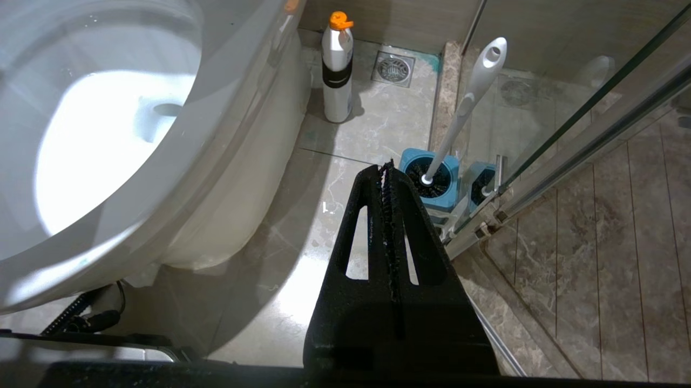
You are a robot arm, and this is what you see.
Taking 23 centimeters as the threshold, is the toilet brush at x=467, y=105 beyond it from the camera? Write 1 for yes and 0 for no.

1

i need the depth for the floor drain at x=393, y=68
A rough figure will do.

approximately 89 centimeters

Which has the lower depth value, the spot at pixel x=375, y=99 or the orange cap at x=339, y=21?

the orange cap at x=339, y=21

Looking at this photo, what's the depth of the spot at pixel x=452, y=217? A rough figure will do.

approximately 57 centimeters

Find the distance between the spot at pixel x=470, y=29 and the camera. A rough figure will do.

approximately 79 centimeters

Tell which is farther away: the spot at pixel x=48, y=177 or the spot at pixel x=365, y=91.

the spot at pixel x=365, y=91

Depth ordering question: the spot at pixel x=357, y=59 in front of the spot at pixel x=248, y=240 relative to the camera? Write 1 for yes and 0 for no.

0

